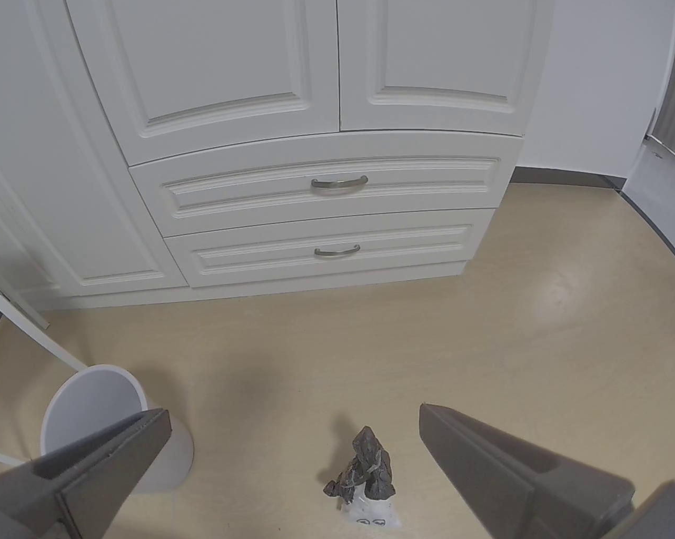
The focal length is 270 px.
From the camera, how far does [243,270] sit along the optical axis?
65.4 centimetres

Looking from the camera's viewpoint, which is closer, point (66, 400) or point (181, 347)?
point (66, 400)

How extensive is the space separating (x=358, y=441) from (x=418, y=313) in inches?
16.25

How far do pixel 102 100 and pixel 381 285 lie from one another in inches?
30.53

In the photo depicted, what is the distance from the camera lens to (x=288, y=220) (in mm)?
560

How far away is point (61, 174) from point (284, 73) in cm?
47.9

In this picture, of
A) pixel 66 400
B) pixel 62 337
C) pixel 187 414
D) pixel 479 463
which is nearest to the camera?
pixel 479 463

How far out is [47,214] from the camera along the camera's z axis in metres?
0.403

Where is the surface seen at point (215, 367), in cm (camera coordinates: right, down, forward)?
(-29.3, 24.2, 59.8)

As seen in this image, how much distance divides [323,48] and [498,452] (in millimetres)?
467

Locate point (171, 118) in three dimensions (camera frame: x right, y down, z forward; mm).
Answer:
(-263, -255, 359)

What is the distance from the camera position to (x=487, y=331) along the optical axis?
0.697m

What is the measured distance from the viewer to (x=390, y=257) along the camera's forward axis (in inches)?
27.56

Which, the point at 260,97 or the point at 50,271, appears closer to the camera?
the point at 260,97

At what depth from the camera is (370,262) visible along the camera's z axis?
70.2 centimetres

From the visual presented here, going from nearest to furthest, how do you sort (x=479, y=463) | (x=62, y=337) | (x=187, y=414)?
(x=479, y=463), (x=187, y=414), (x=62, y=337)

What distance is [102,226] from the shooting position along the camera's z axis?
1.545 ft

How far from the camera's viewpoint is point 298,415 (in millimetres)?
539

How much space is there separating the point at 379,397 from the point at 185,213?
1.904ft

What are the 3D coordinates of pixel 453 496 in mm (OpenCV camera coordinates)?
(250, 445, 433)

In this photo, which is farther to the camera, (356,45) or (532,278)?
(532,278)

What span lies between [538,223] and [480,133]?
0.811m

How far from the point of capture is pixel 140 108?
329mm
